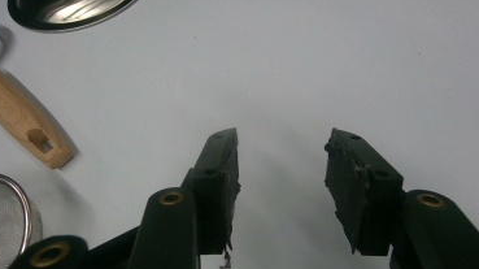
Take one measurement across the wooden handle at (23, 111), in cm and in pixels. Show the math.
True span ~ 2.9 cm
Opposite edges: (6, 129), (36, 100)
Span in pixels = sqrt((36 - 6)**2 + (129 - 100)**2) = 42 px
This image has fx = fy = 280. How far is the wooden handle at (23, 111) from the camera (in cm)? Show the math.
Distance = focal length * true span / span in pixels = 280 * 2.9 / 42 = 19.3 cm
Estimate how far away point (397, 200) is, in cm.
7.3
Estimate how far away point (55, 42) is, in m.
0.246
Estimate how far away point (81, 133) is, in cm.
19.6
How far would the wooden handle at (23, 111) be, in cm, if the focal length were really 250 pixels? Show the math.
Distance = focal length * true span / span in pixels = 250 * 2.9 / 42 = 17.3 cm
